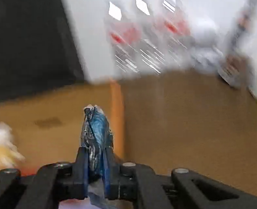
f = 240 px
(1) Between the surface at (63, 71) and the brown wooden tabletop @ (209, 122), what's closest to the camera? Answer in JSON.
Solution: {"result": "brown wooden tabletop @ (209, 122)"}
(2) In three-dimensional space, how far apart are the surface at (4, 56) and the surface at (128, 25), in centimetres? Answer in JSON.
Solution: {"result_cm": 30.9}
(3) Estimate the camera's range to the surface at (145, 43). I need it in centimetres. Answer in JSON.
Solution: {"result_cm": 58.8}
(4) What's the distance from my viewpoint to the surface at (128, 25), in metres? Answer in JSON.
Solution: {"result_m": 0.557}
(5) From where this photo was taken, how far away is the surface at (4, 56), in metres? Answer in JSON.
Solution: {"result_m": 0.522}
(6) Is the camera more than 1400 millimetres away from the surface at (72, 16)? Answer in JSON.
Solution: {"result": false}
